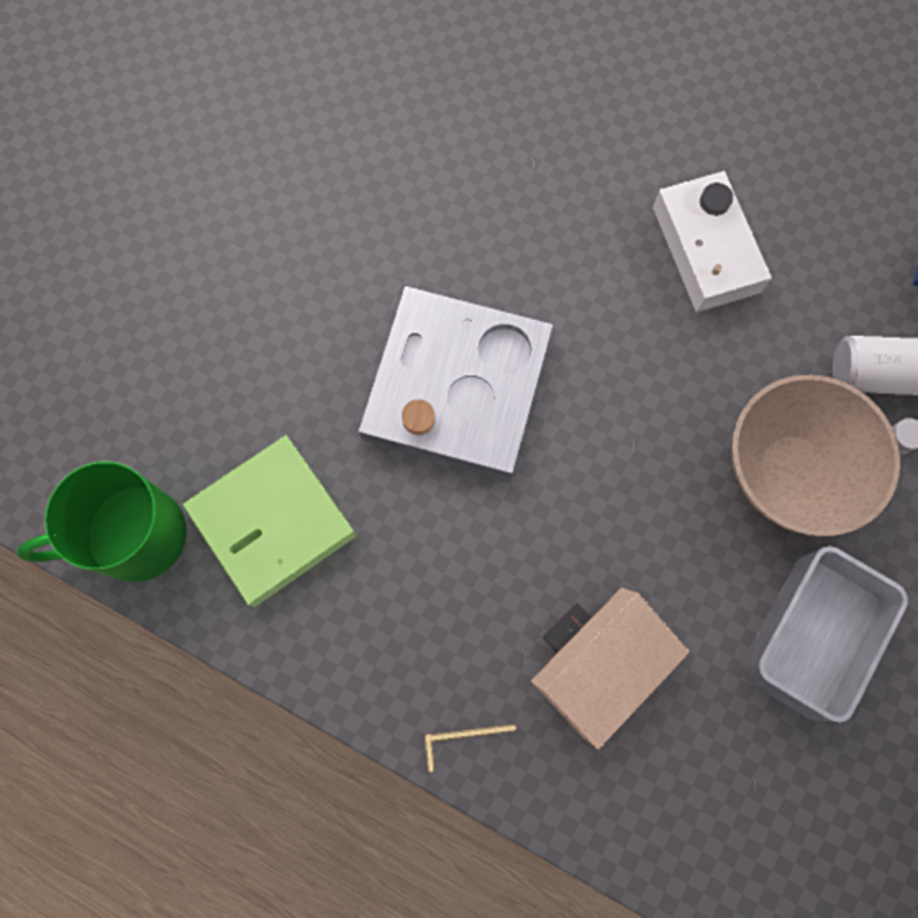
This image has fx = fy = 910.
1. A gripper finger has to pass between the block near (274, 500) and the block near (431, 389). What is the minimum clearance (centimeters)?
5.7
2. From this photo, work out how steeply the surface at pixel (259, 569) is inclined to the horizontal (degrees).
0
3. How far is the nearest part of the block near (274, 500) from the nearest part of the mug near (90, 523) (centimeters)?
0.7
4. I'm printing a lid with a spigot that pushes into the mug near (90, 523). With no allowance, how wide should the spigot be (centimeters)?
9.0
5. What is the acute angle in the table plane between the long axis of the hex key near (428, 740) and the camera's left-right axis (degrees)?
7
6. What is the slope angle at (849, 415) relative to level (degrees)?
59
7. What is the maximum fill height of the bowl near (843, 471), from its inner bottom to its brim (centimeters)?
5.6
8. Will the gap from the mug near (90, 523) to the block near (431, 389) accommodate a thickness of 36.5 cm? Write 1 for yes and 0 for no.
0
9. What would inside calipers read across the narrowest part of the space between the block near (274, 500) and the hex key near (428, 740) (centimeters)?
18.4
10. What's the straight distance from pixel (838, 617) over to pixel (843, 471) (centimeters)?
13.6
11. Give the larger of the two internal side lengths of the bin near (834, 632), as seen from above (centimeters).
12.6
